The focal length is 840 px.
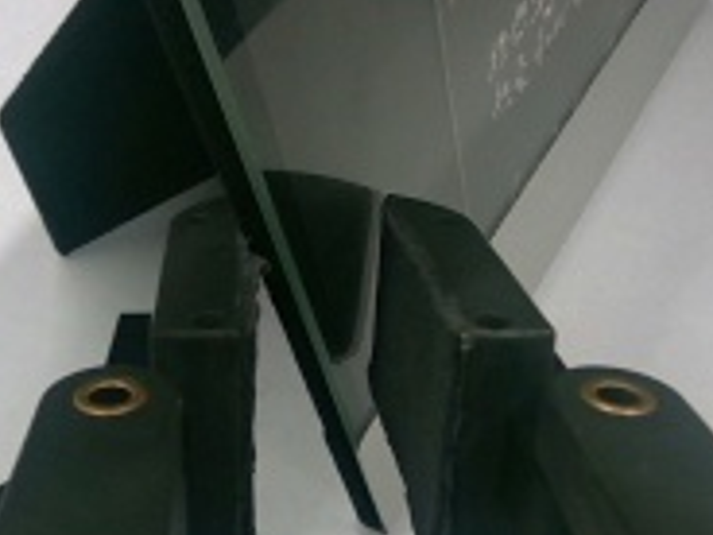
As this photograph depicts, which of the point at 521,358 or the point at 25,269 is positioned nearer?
the point at 521,358

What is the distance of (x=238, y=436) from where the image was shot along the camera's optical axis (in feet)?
0.26

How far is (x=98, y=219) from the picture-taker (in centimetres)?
17.4

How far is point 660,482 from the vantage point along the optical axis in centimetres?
6.7

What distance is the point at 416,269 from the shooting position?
0.09 meters

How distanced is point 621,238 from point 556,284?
0.060 ft

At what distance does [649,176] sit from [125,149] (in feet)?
0.36

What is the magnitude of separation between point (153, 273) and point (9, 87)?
0.07m

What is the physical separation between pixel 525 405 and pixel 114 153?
0.374 ft

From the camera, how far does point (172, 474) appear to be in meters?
0.06

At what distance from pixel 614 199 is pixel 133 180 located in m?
0.10

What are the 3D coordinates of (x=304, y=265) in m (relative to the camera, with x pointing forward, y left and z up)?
(0.095, 0.006, 0.000)

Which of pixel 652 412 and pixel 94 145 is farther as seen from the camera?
pixel 94 145

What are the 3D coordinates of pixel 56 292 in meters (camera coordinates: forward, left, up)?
(0.167, 0.062, -0.005)

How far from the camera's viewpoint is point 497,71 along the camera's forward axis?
123 mm

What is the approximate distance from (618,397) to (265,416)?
0.274 ft

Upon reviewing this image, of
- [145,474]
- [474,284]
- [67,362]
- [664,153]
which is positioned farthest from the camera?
[664,153]

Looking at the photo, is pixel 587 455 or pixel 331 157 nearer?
pixel 587 455

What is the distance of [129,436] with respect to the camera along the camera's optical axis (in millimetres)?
68

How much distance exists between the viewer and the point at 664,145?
192 mm

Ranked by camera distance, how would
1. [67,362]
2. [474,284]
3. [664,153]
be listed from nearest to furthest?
[474,284] < [67,362] < [664,153]

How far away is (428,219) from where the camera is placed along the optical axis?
0.10 metres

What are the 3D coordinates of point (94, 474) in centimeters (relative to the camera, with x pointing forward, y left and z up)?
(6.3, 2.1, -1.6)
